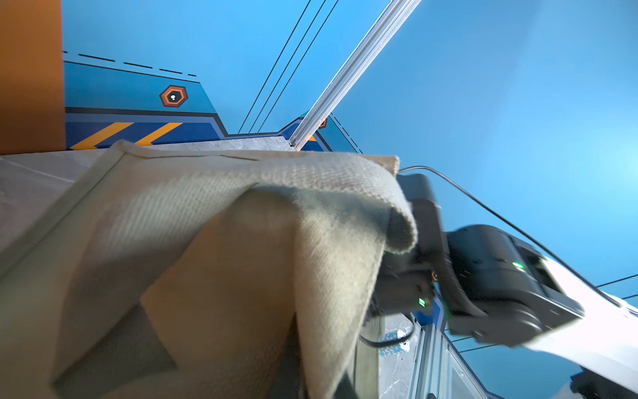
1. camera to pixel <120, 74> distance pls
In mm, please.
Roughly 307 mm from the viewpoint.
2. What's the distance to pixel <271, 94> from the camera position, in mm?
Somewhere near 549 mm.
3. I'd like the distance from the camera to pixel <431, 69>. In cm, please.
The camera is 57.0 cm from pixel <431, 69>.
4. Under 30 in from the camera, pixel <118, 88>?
Yes.
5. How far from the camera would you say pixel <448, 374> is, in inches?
Roughly 24.8 in.
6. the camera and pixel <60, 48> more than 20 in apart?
No.
